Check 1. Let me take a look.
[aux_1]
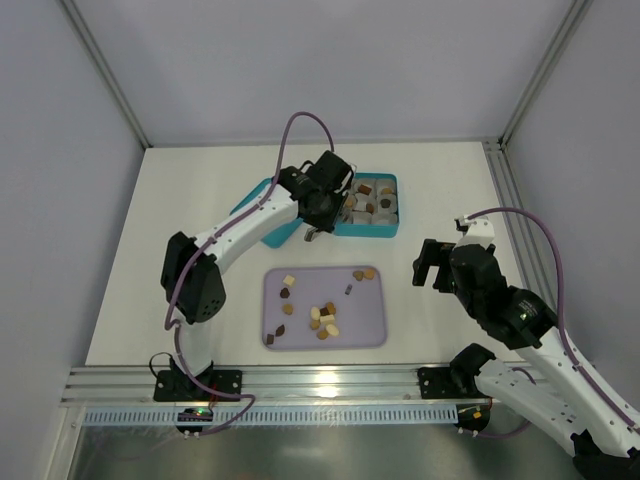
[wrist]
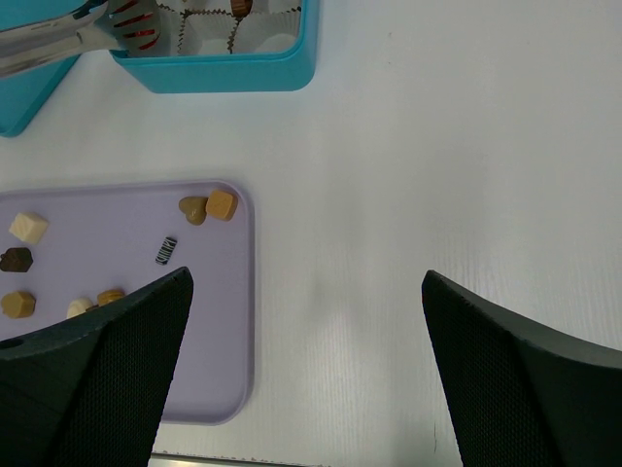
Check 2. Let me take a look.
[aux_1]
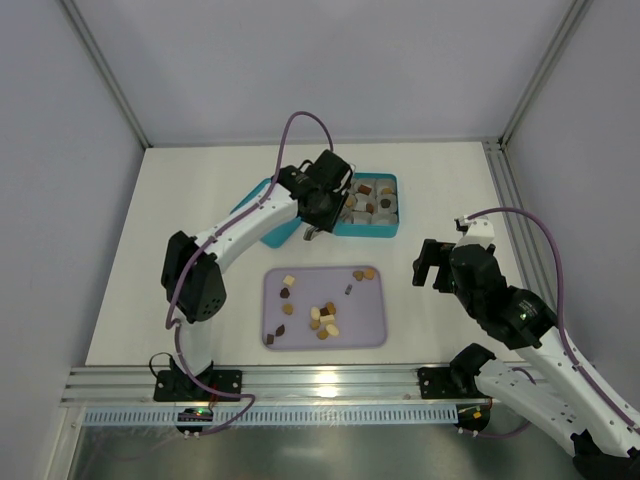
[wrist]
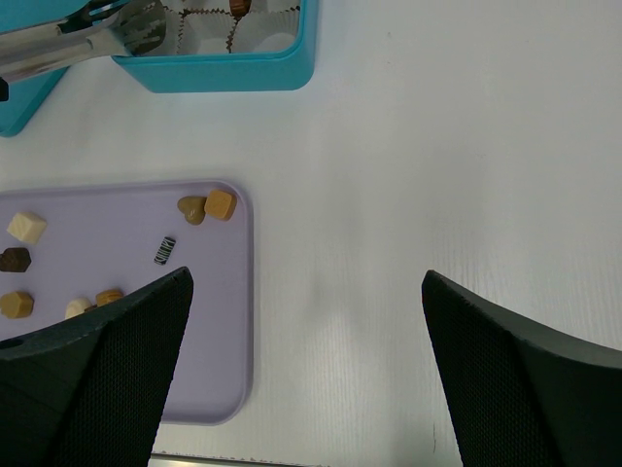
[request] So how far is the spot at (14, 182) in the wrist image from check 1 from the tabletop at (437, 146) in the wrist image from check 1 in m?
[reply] 0.440 metres
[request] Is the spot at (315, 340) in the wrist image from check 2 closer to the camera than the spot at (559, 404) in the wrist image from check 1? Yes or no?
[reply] No
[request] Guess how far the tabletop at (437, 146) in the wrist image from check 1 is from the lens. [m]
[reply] 0.340 metres
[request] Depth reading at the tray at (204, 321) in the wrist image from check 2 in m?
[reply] 0.350 metres
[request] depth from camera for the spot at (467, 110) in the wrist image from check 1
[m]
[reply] 0.339 metres
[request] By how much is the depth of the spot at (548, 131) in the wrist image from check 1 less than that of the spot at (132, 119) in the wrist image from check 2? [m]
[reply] 0.065 metres
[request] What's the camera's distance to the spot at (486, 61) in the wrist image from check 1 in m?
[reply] 0.342 metres
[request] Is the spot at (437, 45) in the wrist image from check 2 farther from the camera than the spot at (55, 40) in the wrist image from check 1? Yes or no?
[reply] Yes
